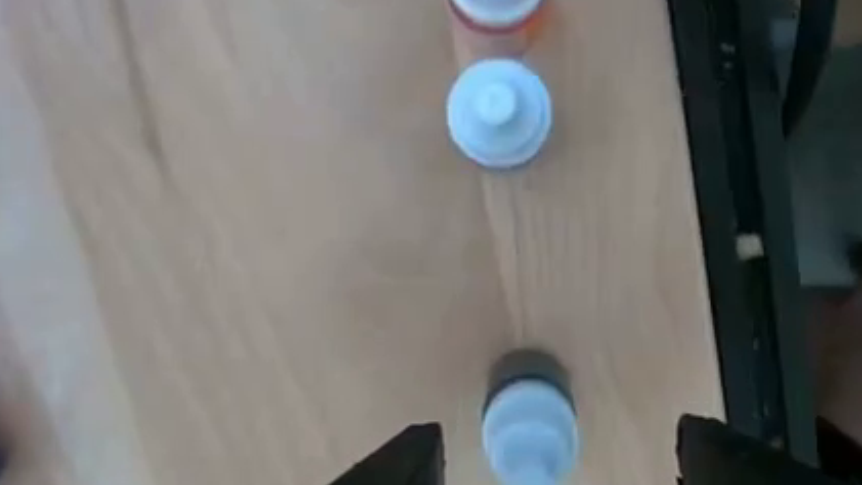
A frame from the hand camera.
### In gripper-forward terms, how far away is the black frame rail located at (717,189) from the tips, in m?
0.043 meters

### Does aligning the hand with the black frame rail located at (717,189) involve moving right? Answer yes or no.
yes

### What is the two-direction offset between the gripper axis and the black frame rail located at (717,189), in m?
right by 0.036 meters, then up by 0.034 meters

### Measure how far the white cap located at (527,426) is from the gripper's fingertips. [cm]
0.6 centimeters

